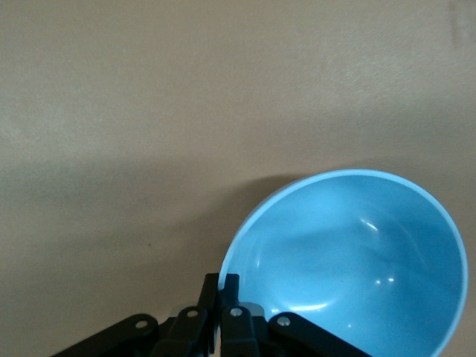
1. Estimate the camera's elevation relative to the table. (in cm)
19.0
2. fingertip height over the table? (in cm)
3.8
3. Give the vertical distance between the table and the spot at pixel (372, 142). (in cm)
0.0
